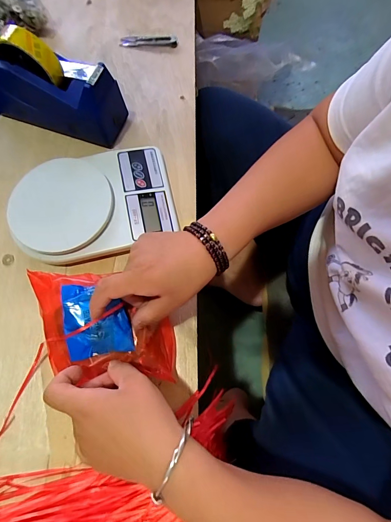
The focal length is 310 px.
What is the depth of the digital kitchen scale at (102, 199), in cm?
41.5
